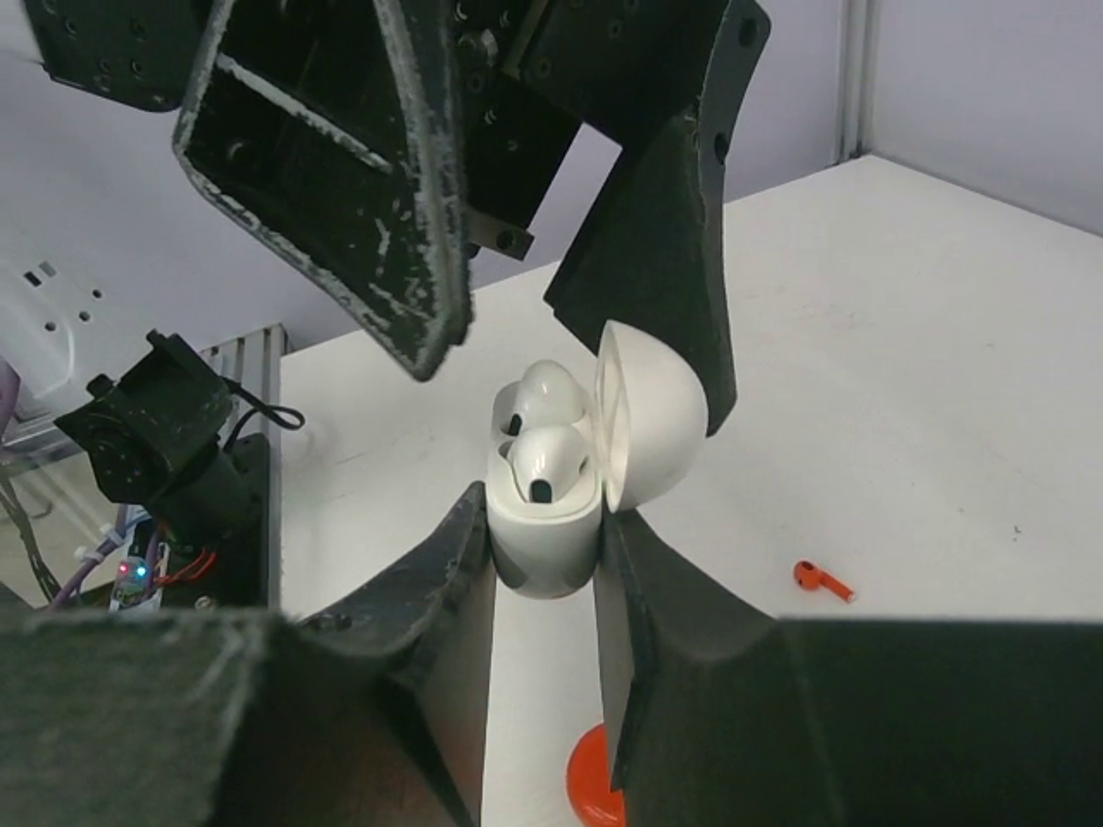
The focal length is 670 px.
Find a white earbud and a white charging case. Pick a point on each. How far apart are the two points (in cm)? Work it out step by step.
White earbud: at (545, 455), depth ≈ 11.5 cm
White charging case: at (645, 421), depth ≈ 10.8 cm
Gap in the image plane ≈ 1.7 cm
Depth gap = 11.5 - 10.8 = 0.7 cm
Total distance = √(gap in the image plane² + depth gap²) = √(1.7² + 0.7²) = 1.8 cm
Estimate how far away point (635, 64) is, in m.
0.177
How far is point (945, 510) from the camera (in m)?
0.381
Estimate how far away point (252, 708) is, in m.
0.033
